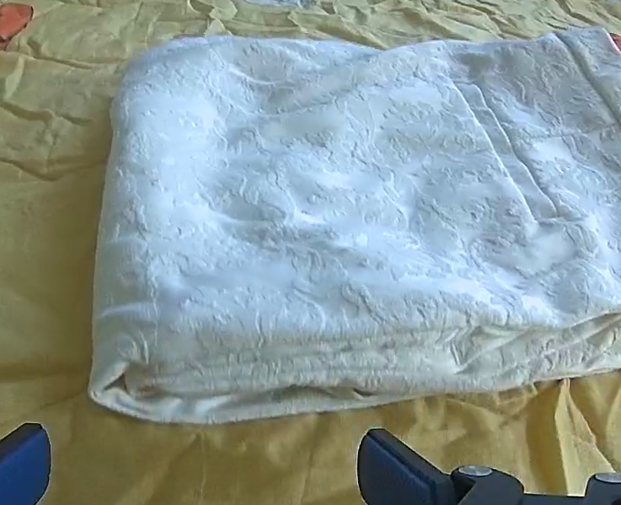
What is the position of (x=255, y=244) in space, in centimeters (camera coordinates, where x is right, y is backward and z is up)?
(-1.8, -20.9, 0.3)

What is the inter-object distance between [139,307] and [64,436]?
4.8 cm

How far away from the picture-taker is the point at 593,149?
0.927ft

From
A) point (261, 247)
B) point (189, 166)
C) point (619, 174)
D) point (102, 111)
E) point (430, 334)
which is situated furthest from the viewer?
point (102, 111)

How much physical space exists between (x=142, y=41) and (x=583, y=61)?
1.005 feet

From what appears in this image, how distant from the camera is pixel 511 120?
11.75 inches

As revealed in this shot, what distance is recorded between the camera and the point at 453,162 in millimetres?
274

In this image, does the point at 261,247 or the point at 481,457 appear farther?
the point at 261,247

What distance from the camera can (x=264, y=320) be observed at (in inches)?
6.60

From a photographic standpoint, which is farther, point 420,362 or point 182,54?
point 182,54

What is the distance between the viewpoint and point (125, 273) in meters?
0.188

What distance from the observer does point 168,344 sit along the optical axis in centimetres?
16.4

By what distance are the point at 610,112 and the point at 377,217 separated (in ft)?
0.510

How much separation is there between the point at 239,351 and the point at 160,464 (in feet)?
0.139

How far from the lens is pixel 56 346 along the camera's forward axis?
0.201 m

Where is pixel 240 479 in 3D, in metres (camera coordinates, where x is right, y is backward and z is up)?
(-0.019, -0.171, -0.065)

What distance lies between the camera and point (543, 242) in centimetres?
22.6

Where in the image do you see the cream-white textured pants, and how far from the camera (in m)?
(414,220), 0.239 m
